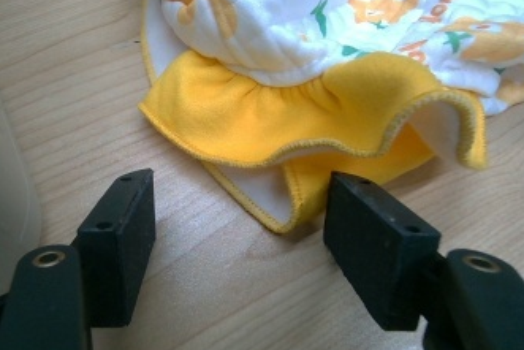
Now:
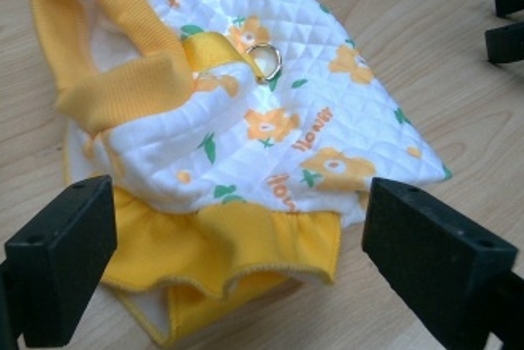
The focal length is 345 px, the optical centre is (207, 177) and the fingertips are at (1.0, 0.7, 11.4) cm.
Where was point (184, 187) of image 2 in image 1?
[306, 44]
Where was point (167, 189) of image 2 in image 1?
[287, 44]
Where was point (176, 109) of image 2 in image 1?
out of view
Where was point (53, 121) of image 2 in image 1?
[126, 16]
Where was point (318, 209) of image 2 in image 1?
[458, 86]
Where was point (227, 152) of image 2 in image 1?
[336, 31]
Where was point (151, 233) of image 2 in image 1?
[256, 112]
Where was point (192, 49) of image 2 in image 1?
out of view
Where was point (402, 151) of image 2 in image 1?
out of view
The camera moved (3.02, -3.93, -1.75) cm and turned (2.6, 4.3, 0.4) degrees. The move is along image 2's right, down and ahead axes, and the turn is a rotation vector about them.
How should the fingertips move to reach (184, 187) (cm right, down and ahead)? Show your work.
In image 1: (306, 44)
Lens distortion: small
With the camera's turn undone = (306, 44) rotated by (-2.6, -4.3, -0.4) degrees = (276, 63)
Parallax in y = 63 − 187 = -124 px
Pixels from centre = 63 − 177 = -114 px
Depth = (focal length × move down − pixels from centre × move ahead) ÷ parallax = (345 × (-3.93) − (-114) × (-1.75)) ÷ (-124) = (-1355.85 − 199.5) ÷ (-124) = -1555.35 ÷ (-124) = 12.5 cm
Right of the camera = (x − centre x) × depth ÷ focal length = (184 − 207) × 12.5 ÷ 345 = -0.8 cm
Down from the camera = (y − centre y) × depth ÷ focal length = (187 − 177) × 12.5 ÷ 345 = 0.4 cm
From the fingertips = (right, down, depth) − fingertips = (-0.8, 0.4, 12.5) − (1.0, 0.7, 11.4) = (-1.8, -0.3, 1.1) cm
Is that point where the fingertips would close? maybe
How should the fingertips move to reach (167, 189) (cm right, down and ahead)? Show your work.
In image 1: (287, 44)
Lens distortion: small
With the camera's turn undone = (287, 44) rotated by (-2.6, -4.3, -0.4) degrees = (258, 63)
Parallax in y = 63 − 189 = -126 px
Pixels from centre = 63 − 177 = -114 px
Depth = (focal length × move down − pixels from centre × move ahead) ÷ parallax = (345 × (-3.93) − (-114) × (-1.75)) ÷ (-126) = (-1355.85 − 199.5) ÷ (-126) = -1555.35 ÷ (-126) = 12.3 cm
Right of the camera = (x − centre x) × depth ÷ focal length = (167 − 207) × 12.3 ÷ 345 = -1.4 cm
Down from the camera = (y − centre y) × depth ÷ focal length = (189 − 177) × 12.3 ÷ 345 = 0.4 cm
From the fingertips = (right, down, depth) − fingertips = (-1.4, 0.4, 12.3) − (1.0, 0.7, 11.4) = (-2.4, -0.3, 0.9) cm
Is that point where the fingertips would close? maybe
